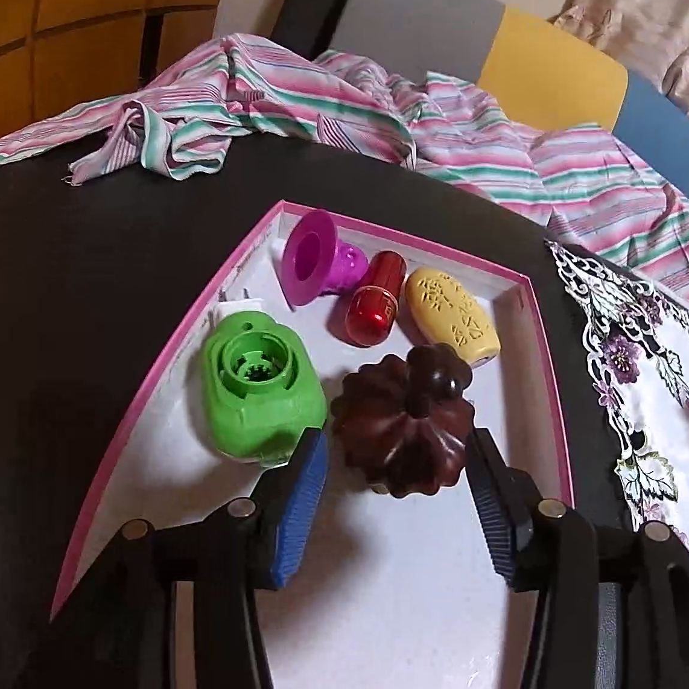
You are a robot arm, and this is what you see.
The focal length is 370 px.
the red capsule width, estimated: 25 mm
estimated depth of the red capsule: 194 mm
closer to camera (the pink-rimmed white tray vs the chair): the pink-rimmed white tray
